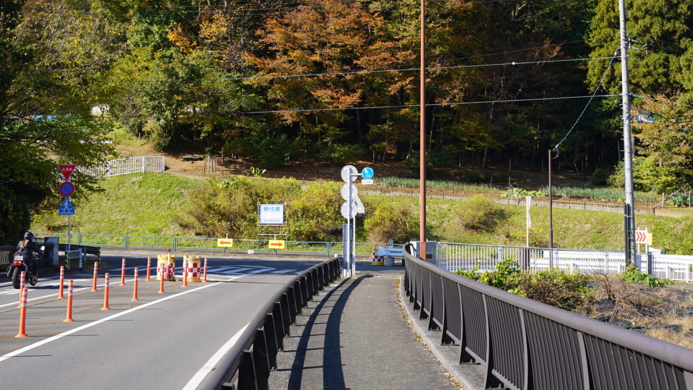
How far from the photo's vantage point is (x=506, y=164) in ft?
222

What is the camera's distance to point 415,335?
13112 mm

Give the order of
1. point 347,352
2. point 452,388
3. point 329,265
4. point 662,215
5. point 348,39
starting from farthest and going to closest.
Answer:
point 348,39 → point 662,215 → point 329,265 → point 347,352 → point 452,388

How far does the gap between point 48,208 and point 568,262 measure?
24.4 metres

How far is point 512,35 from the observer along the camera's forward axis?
210 feet

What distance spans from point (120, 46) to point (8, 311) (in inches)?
842

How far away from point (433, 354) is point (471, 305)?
1.86m

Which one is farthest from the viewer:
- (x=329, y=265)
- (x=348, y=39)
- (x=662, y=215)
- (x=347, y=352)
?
(x=348, y=39)

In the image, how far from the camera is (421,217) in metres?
22.5

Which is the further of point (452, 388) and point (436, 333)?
point (436, 333)

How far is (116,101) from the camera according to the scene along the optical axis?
108ft

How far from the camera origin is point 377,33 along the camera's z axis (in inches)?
2241

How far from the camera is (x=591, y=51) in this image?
209 ft

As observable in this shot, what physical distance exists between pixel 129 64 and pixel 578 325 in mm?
51427

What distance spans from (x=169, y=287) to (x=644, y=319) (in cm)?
1414

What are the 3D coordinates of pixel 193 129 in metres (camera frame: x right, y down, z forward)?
(-11.90, -5.13, 59.06)

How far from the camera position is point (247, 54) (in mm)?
57064

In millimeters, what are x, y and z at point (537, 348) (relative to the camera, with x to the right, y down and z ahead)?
(1658, 1328, 6433)

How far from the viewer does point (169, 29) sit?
196 ft

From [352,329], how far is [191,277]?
13778 millimetres

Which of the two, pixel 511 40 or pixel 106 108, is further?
pixel 511 40

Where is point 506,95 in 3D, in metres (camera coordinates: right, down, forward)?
(13.56, -8.46, 62.38)

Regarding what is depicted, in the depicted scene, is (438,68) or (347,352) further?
(438,68)
